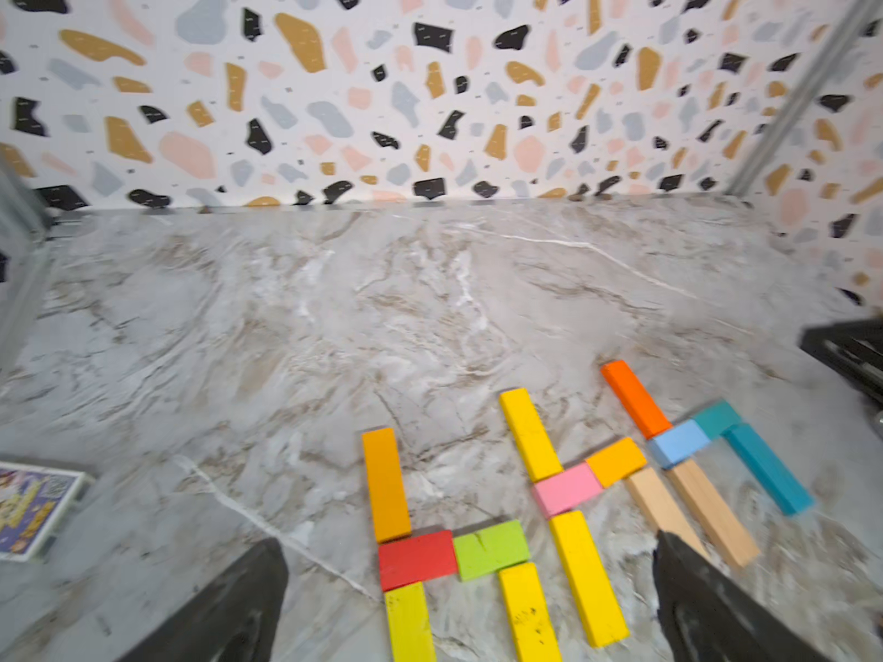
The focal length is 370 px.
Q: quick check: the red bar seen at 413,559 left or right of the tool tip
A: Left!
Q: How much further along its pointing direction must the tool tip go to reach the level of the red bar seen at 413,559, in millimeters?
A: The red bar seen at 413,559: 129 millimeters.
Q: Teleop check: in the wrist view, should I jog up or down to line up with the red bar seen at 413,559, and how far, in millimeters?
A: Offset is 187 millimeters down.
